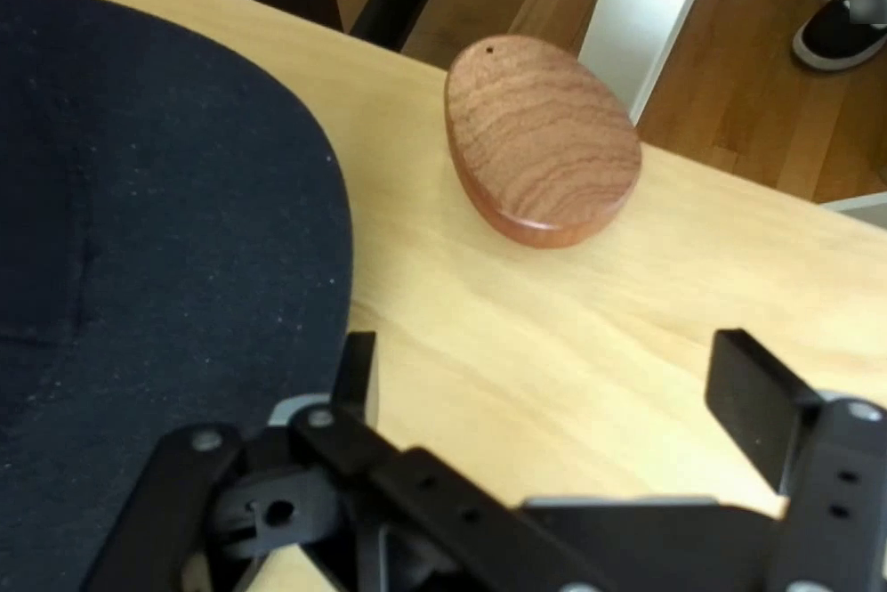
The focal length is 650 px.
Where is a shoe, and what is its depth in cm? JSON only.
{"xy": [837, 43], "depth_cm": 117.6}
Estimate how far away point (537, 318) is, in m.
0.195
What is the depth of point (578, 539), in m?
0.087
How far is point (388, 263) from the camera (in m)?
0.204
